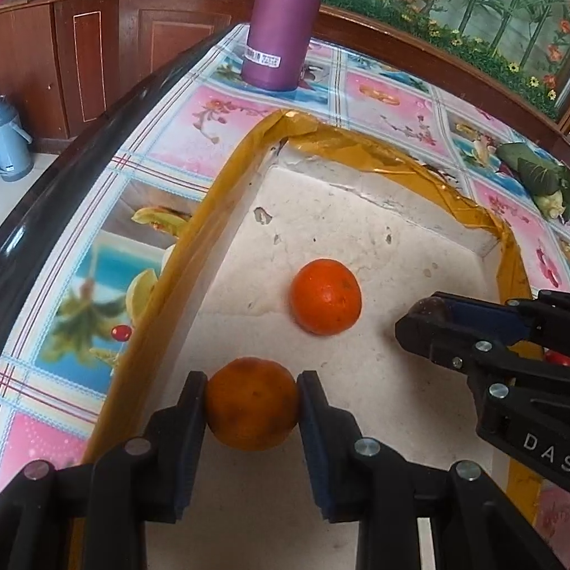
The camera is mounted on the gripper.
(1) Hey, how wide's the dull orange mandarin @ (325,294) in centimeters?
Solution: 3.3 cm.
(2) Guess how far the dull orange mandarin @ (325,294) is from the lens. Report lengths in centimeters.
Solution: 14.7 cm.
